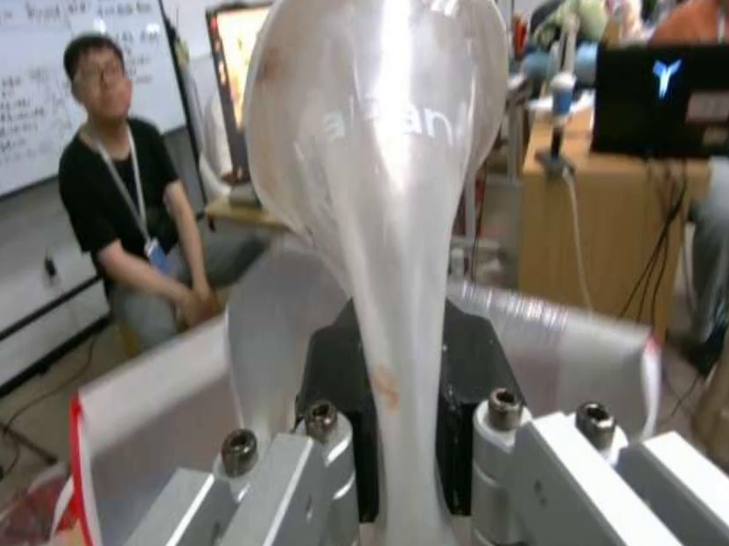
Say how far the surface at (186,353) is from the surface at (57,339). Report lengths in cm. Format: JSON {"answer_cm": 246.9}
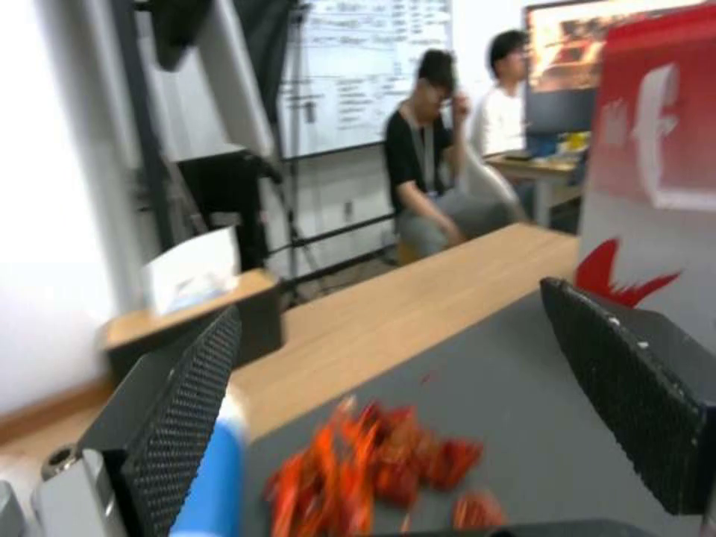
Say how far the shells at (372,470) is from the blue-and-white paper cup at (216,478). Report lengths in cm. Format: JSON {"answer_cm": 13.3}
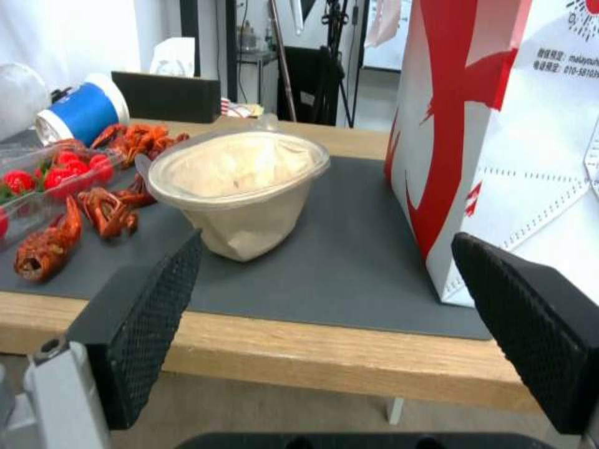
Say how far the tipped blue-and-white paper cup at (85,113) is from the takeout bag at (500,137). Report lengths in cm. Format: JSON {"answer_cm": 58.5}
